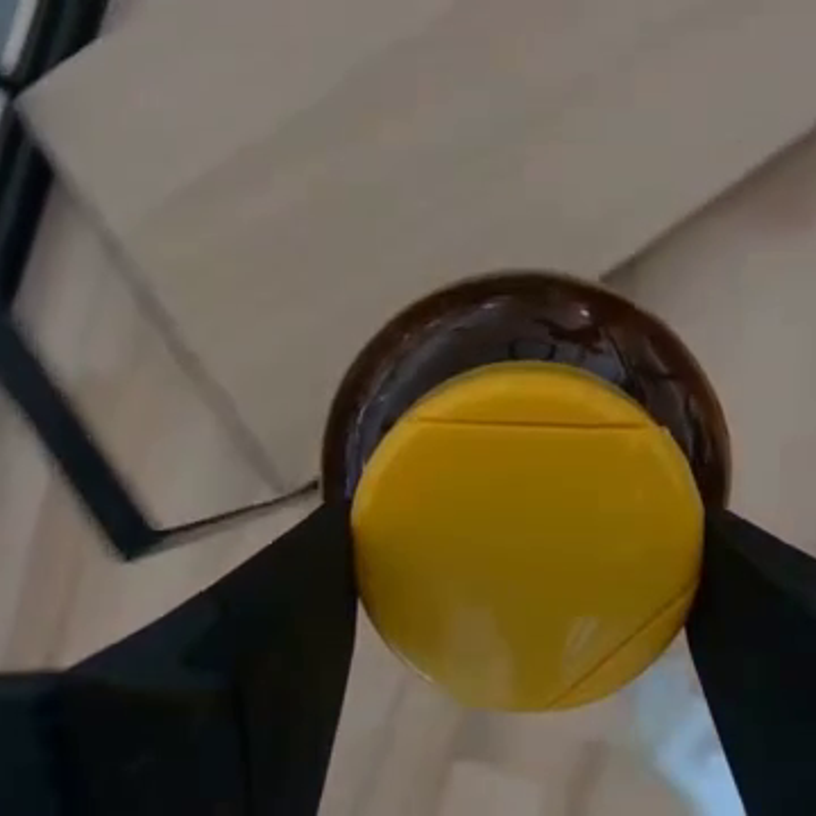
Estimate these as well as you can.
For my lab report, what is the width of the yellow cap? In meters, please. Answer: 0.044 meters
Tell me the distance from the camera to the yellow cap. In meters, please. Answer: 0.088 meters
